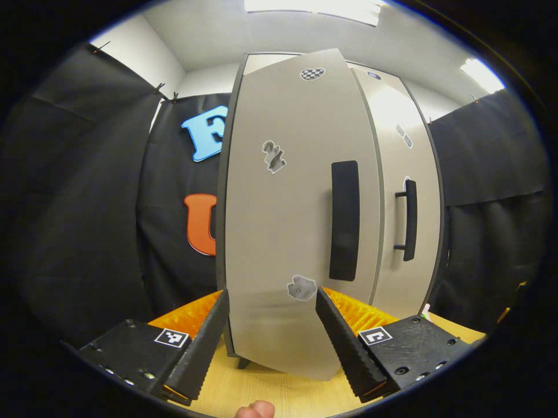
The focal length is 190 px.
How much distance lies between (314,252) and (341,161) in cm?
14.5

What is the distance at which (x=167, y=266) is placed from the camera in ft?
2.078

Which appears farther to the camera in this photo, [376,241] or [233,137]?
[233,137]

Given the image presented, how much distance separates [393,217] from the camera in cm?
22.9

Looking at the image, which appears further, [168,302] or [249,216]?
[168,302]

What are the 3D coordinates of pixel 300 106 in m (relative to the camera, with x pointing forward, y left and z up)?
(0.272, -0.037, 0.199)

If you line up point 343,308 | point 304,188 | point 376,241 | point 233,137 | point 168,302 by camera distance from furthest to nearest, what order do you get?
point 168,302 > point 233,137 > point 304,188 > point 376,241 > point 343,308

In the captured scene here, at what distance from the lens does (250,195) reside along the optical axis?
0.981 feet

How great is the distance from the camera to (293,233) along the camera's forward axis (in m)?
0.263

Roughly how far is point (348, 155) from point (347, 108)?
0.097 m

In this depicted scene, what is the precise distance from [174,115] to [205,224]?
27.42 inches

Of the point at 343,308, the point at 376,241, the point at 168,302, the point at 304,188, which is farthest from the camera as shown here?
the point at 168,302

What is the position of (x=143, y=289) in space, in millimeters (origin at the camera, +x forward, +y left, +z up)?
(570, 586, -395)

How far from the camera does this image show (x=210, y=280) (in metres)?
0.663

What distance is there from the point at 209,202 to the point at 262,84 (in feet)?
1.867

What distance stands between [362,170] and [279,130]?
15.4 cm

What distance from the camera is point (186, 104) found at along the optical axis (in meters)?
0.785

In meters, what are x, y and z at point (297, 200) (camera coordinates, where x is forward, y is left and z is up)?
(0.265, -0.026, 0.015)

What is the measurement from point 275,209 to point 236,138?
0.173 metres

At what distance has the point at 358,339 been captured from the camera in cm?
6.6

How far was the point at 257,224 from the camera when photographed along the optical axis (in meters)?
0.290

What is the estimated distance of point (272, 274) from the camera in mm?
272

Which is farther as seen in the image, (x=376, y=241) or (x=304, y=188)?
(x=304, y=188)
